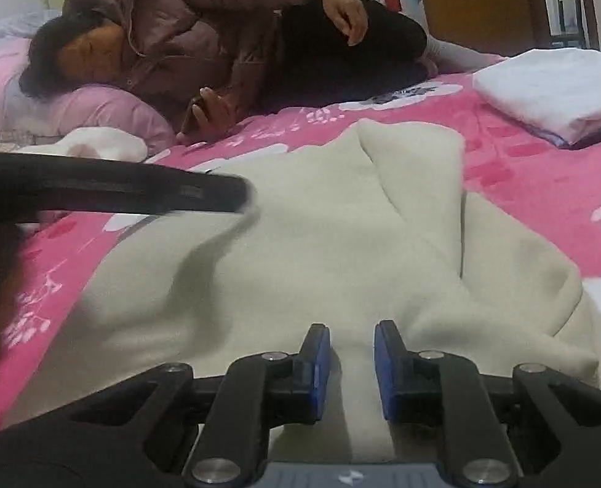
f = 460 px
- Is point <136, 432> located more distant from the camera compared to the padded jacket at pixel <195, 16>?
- no
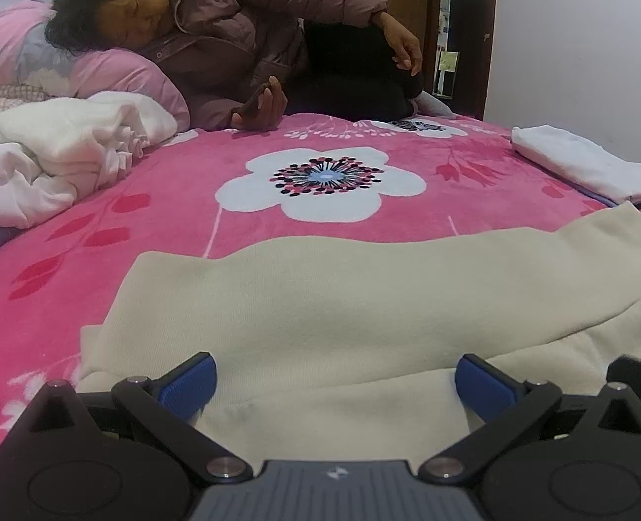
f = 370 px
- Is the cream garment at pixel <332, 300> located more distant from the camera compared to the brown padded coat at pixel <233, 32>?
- no
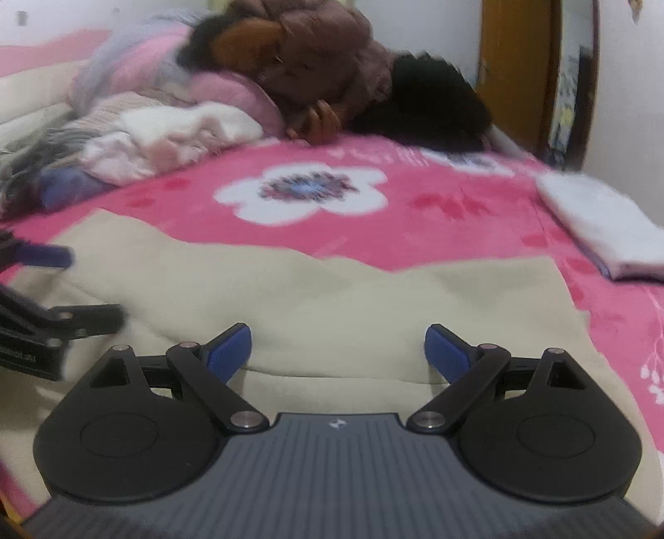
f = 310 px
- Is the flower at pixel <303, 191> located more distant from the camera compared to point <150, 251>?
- yes
